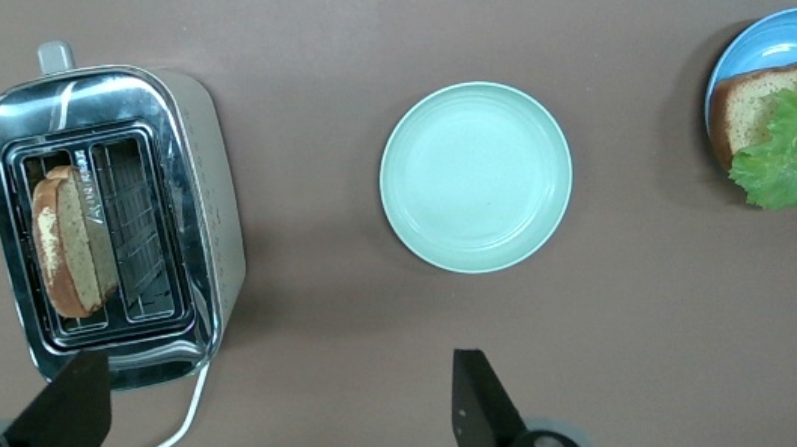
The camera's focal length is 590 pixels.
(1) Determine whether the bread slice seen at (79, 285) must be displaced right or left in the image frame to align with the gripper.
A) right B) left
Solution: A)
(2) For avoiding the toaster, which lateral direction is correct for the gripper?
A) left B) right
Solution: B)
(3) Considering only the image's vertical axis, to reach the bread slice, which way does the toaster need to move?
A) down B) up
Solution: A)
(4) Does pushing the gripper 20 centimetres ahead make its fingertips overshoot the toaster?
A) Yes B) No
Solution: B)
